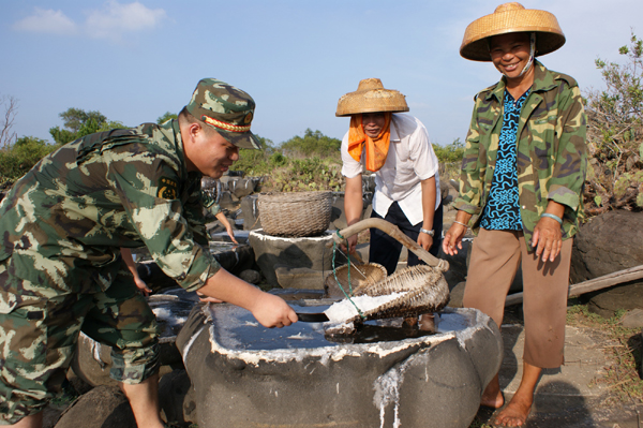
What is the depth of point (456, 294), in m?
4.318
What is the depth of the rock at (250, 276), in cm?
549.6
